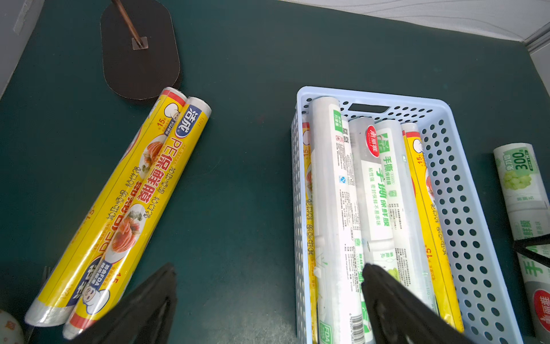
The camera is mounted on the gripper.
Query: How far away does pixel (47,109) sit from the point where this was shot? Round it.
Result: 31 centimetres.
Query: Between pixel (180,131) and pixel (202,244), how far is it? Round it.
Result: 16 centimetres.
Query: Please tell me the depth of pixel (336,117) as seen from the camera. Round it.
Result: 28 centimetres.
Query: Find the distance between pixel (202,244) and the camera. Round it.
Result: 28 centimetres.
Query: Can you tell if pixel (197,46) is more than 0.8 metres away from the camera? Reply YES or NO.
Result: NO.
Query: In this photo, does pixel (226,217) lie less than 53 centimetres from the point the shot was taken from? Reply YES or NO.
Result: YES.
